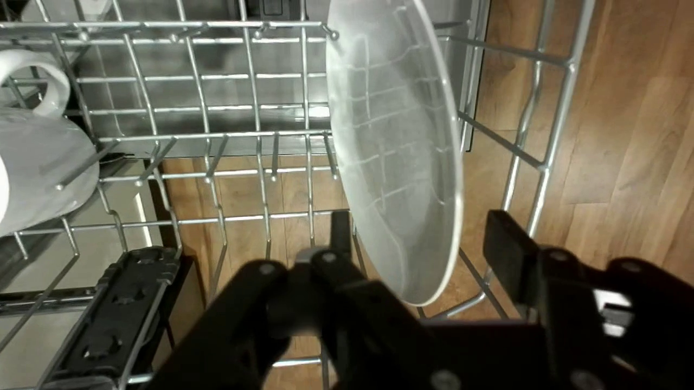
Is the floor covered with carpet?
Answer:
No, the floor looks like wood.
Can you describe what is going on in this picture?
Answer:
A wire dishwasher rack is seen from above, with a white plate standing on edge in it and a white mug lying at the left. Black gripper fingers reach in from the bottom of the view, close to the plate. A wood floor shows through and beside the rack.
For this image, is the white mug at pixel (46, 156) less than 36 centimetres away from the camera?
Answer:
Yes.
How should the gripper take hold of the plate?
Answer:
Gently pinch it by the rim.
